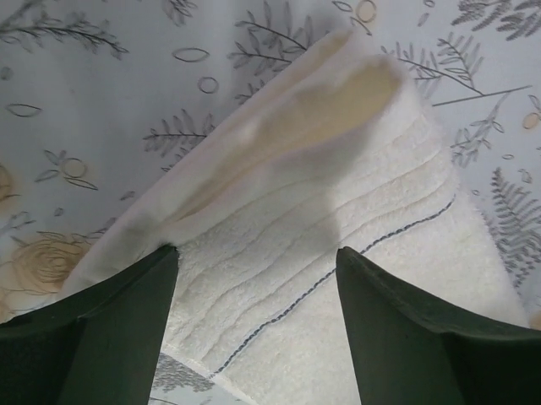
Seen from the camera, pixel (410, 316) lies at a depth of 0.08 m.
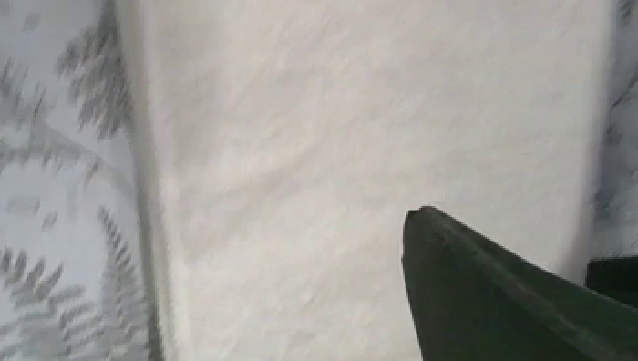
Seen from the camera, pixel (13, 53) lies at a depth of 0.20 m.
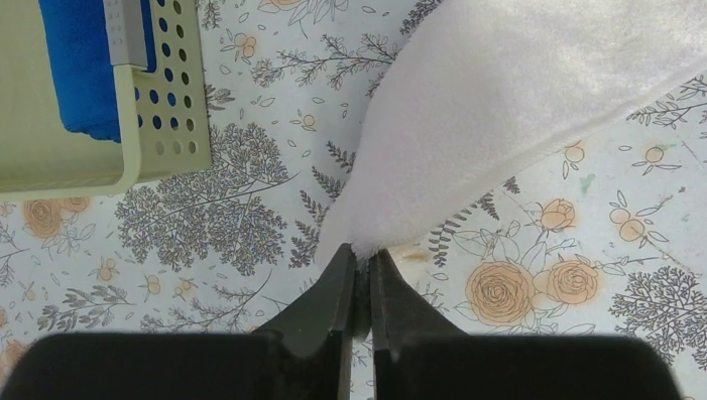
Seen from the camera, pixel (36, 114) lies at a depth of 0.35 m.
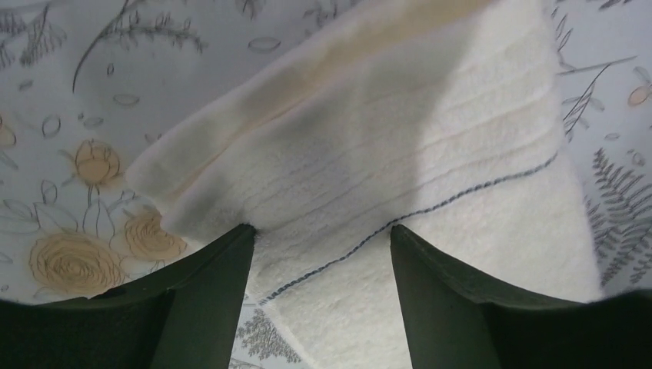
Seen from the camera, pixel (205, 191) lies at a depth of 0.14 m.
